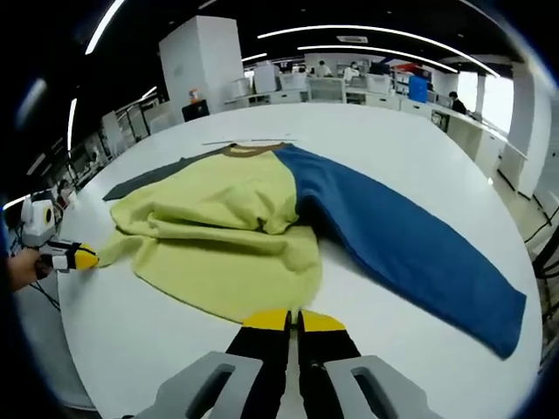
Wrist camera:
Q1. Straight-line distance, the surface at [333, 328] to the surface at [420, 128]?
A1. 61.1 cm

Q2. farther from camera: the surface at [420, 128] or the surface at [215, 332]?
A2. The surface at [420, 128]

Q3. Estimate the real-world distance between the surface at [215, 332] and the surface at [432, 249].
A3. 19.5 cm

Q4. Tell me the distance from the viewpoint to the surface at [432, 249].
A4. 13.1 cm

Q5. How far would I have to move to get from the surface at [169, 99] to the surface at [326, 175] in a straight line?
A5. 380.6 cm

